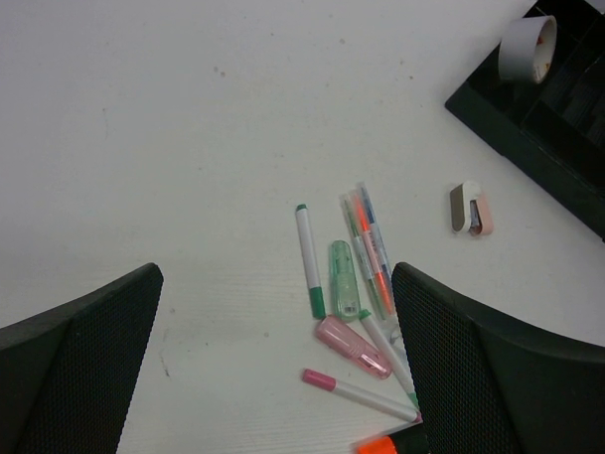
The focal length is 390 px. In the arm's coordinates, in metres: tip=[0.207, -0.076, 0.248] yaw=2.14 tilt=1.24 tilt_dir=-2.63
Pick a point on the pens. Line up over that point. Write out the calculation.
Pens: pixel (309, 261)
Going straight down, the gripper lands at: (232, 349)
Error right in the image ~ 0.074 m
Error up in the image ~ 0.089 m
Image right, in the arm's axes = (cos(yaw), sin(yaw)) = (cos(2.14), sin(2.14)) = (-0.539, 0.842)
Image up, in the arm's axes = (-sin(yaw), cos(yaw)) = (-0.842, -0.539)
Move = error right * image right + error up * image up = 0.074 * (-0.539, 0.842) + 0.089 * (-0.842, -0.539) = (-0.115, 0.014) m
New position = tip + move = (0.207, -0.076) + (-0.115, 0.014) = (0.092, -0.062) m
Distance to move = sqrt((-0.115)**2 + 0.014**2) = 0.116 m
Lined up before the move (within 0.02 m)? 0.116 >= 0.02, so no
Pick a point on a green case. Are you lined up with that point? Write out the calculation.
Green case: pixel (343, 279)
Going straight down, the gripper lands at: (232, 349)
Error right in the image ~ 0.108 m
Error up in the image ~ 0.071 m
Image right, in the arm's axes = (cos(yaw), sin(yaw)) = (cos(2.14), sin(2.14)) = (-0.539, 0.842)
Image up, in the arm's axes = (-sin(yaw), cos(yaw)) = (-0.842, -0.539)
Move = error right * image right + error up * image up = 0.108 * (-0.539, 0.842) + 0.071 * (-0.842, -0.539) = (-0.118, 0.053) m
New position = tip + move = (0.207, -0.076) + (-0.118, 0.053) = (0.089, -0.023) m
Distance to move = sqrt((-0.118)**2 + 0.053**2) = 0.129 m
Lined up (within 0.02 m)? 0.129 >= 0.02, so no
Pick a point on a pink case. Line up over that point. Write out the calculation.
Pink case: pixel (353, 347)
Going straight down, the gripper lands at: (232, 349)
Error right in the image ~ 0.116 m
Error up in the image ~ 0.004 m
Image right, in the arm's axes = (cos(yaw), sin(yaw)) = (cos(2.14), sin(2.14)) = (-0.539, 0.842)
Image up, in the arm's axes = (-sin(yaw), cos(yaw)) = (-0.842, -0.539)
Move = error right * image right + error up * image up = 0.116 * (-0.539, 0.842) + 0.004 * (-0.842, -0.539) = (-0.066, 0.096) m
New position = tip + move = (0.207, -0.076) + (-0.066, 0.096) = (0.141, 0.020) m
Distance to move = sqrt((-0.066)**2 + 0.096**2) = 0.116 m
Lined up before the move (within 0.02 m)? 0.116 >= 0.02, so no
